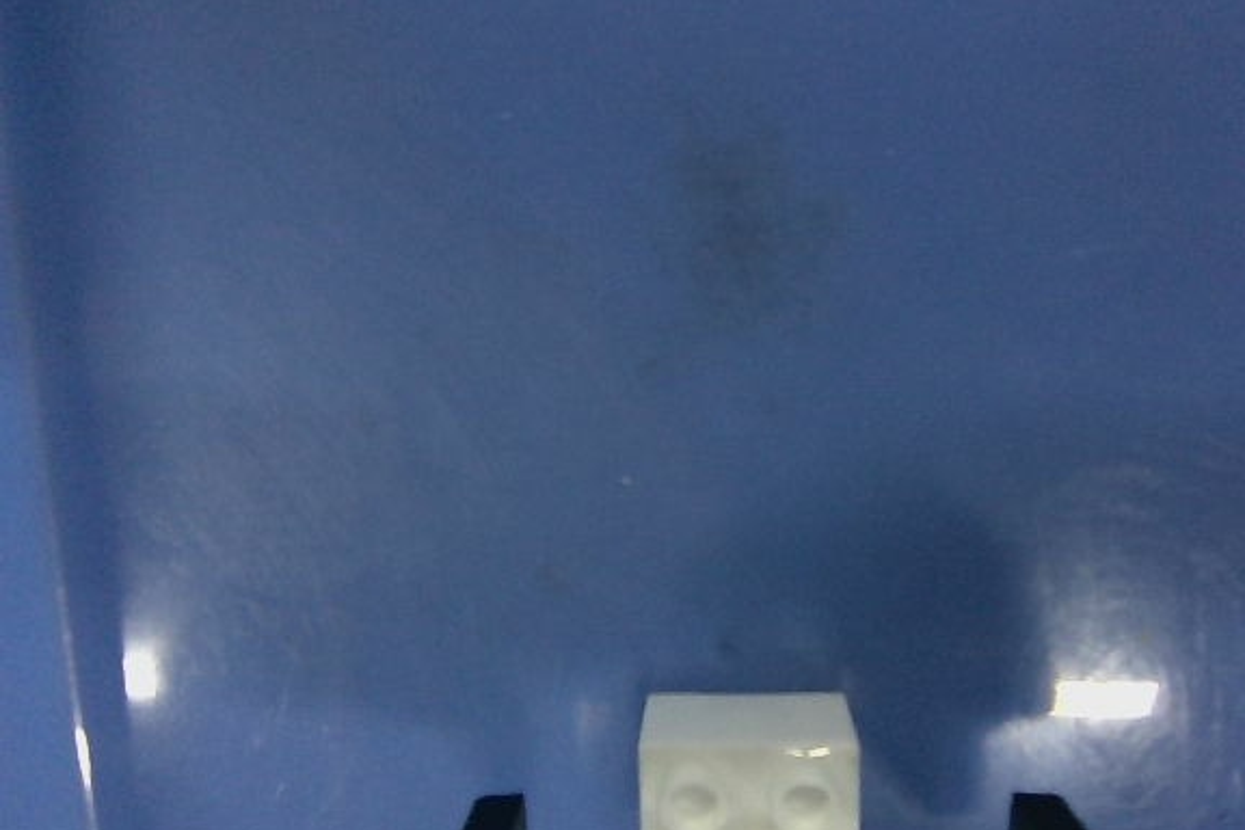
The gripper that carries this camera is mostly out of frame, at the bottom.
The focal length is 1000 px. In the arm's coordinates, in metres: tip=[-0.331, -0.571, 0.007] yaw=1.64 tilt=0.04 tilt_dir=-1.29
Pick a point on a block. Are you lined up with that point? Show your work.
Block: at (751, 820)
Going straight down, the gripper lands at: (775, 826)
Error right in the picture ~ -0.005 m
Error up in the picture ~ 0.004 m
Picture right, in the arm's axes = (cos(yaw), sin(yaw)) = (cos(1.64), sin(1.64)) = (-0.069, 0.998)
Picture up, in the arm's axes = (-sin(yaw), cos(yaw)) = (-0.998, -0.069)
Move = error right * picture right + error up * picture up = -0.005 * (-0.069, 0.998) + 0.004 * (-0.998, -0.069) = (-0.004, -0.005) m
Goal = tip + move = (-0.331, -0.571) + (-0.004, -0.005) = (-0.335, -0.576) m
Distance to move = sqrt((-0.004)**2 + (-0.005)**2) = 0.006 m
Lined up (within 0.02 m)? 0.006 < 0.02, so yes
